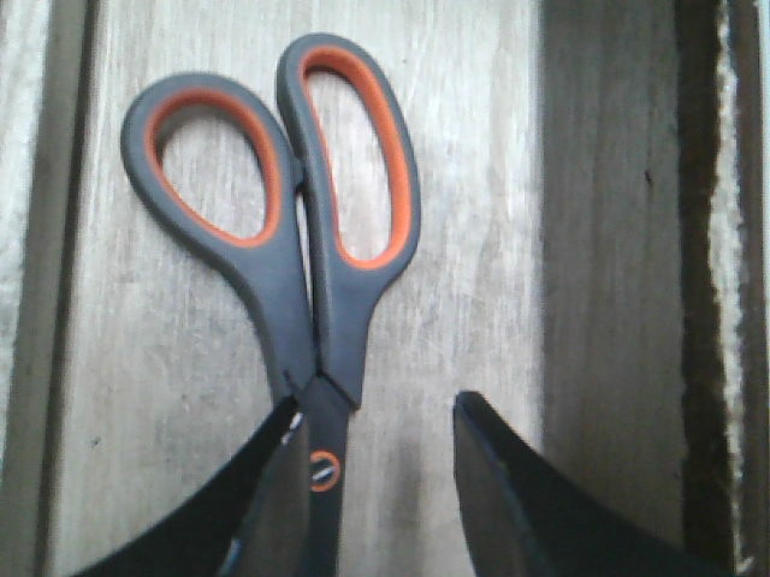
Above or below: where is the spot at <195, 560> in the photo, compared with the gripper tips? In the photo, the spot at <195, 560> is below the gripper tips.
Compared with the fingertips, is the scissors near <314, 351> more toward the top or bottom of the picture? The scissors near <314, 351> is nearer the top of the picture than the fingertips.
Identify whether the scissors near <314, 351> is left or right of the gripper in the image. Left!
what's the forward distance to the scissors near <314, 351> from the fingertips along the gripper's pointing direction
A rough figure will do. 2 in ahead.
